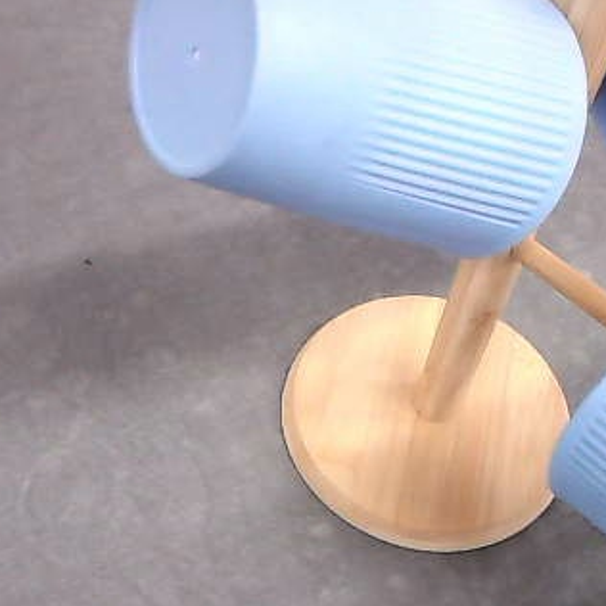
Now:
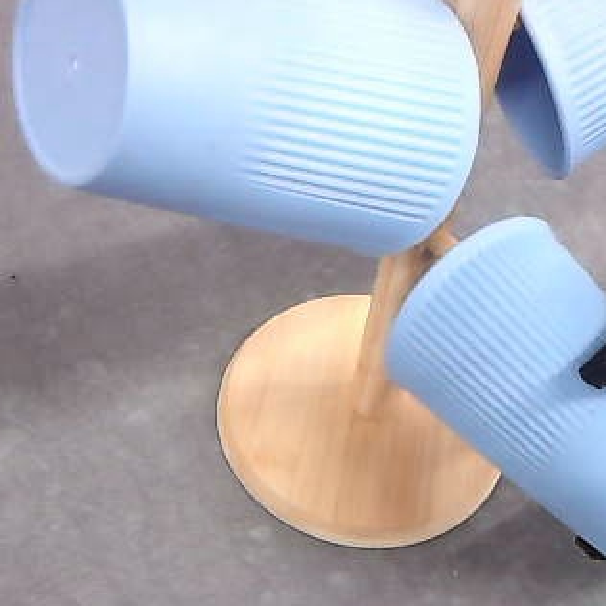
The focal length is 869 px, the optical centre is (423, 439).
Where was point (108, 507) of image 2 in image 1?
[172, 495]
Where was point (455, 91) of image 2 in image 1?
[562, 97]
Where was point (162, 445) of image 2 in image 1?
[227, 437]
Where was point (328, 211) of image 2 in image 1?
[430, 214]
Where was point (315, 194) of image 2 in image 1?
[420, 196]
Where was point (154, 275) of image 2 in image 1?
[224, 266]
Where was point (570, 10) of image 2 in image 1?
out of view
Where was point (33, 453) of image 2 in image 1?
[101, 438]
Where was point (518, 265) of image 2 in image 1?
moved
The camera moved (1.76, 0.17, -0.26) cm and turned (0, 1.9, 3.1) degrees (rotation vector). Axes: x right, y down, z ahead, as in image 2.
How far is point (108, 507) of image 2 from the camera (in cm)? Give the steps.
Match in image 1: (172, 495)
Lens distortion: small
Without the rotation = (172, 495) rotated by (0, -1.9, -3.1) degrees = (144, 510)
Disparity in x = 144 - 108 = 36 px
Pixels from centre = 144 - 423 = -279 px
Depth = (focal length * move right - pixels from centre * move ahead) / disparity = (869 * 1.76 - (-279) * (-0.26)) / 36 = (1529.44 - 72.54) / 36 = 1456.9 / 36 = 40.5 cm
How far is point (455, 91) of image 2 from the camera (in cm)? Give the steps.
Match in image 1: (562, 97)
Lens distortion: small
Without the rotation = (562, 97) rotated by (0, -1.9, -3.1) degrees = (514, 92)
Disparity in x = 514 - 455 = 59 px
Pixels from centre = 514 - 423 = 91 px
Depth = (focal length * move right - pixels from centre * move ahead) / disparity = (869 * 1.76 - 91 * (-0.26)) / 59 = (1529.44 - (-23.66)) / 59 = 1553.1 / 59 = 26.3 cm
